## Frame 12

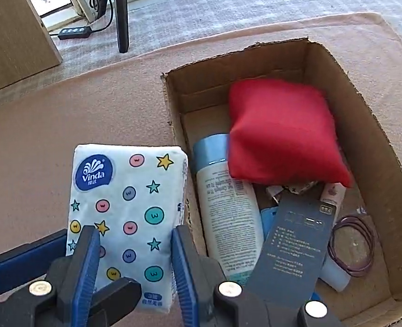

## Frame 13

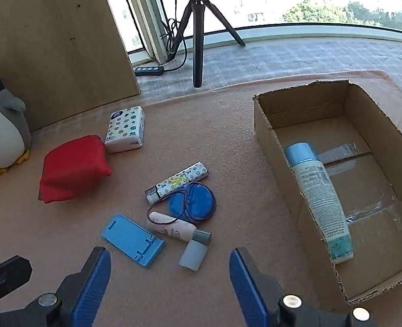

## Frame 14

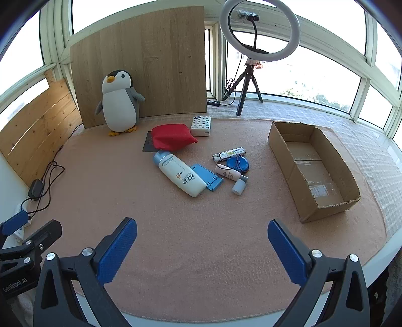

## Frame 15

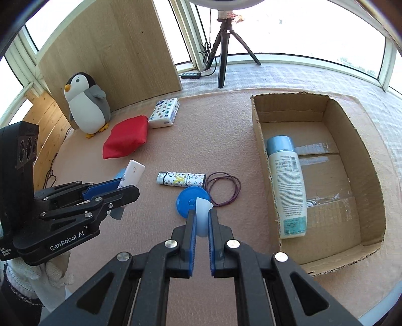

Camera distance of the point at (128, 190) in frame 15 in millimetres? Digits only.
140

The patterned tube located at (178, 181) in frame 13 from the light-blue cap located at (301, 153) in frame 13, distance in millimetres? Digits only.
150

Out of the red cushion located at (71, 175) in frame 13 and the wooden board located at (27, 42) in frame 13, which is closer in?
red cushion

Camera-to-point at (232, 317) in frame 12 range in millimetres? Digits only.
70

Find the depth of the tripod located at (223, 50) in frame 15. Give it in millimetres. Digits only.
286

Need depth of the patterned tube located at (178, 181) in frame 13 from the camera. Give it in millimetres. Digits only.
302

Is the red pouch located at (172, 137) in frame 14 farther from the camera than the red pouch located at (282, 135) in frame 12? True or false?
true

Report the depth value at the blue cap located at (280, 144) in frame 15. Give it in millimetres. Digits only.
197

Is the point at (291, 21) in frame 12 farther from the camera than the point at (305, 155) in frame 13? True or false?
true

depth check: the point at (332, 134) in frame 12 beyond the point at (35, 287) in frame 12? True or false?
true

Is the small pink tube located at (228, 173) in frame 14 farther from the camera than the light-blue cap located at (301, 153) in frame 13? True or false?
true

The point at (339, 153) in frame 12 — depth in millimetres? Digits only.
216

